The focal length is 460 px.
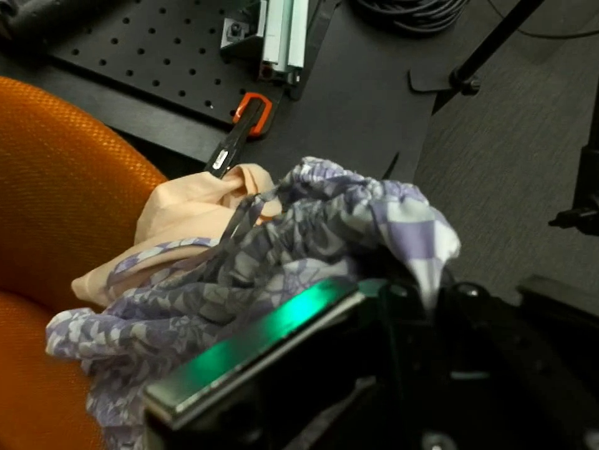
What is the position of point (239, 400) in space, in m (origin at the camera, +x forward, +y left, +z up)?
(0.089, 0.011, -0.034)

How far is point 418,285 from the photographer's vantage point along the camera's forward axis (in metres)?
0.135

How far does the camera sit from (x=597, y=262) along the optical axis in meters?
1.396

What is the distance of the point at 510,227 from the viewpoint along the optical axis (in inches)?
54.13

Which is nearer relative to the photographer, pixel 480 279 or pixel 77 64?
pixel 77 64

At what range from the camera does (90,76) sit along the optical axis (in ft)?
1.469

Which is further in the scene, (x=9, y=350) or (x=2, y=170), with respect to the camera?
(x=9, y=350)

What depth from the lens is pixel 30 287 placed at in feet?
2.045

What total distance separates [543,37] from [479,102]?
0.401m

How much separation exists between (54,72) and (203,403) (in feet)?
1.482

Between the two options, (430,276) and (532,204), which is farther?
(532,204)

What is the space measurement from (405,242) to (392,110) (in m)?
0.375

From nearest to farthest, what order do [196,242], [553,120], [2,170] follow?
1. [196,242]
2. [2,170]
3. [553,120]

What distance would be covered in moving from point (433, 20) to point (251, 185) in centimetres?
30.0

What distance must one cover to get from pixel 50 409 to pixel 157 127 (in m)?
0.451

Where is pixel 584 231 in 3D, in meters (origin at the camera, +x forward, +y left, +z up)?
(0.346, -0.225, -0.005)

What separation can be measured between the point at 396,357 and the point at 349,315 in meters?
0.026

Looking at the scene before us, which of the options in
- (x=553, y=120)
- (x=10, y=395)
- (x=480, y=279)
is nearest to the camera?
(x=10, y=395)

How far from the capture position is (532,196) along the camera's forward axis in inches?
55.77

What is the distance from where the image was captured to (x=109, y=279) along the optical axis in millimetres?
363

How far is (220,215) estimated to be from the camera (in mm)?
376

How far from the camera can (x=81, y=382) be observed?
2.189 ft

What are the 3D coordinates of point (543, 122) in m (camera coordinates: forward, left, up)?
(1.494, -0.826, 0.345)
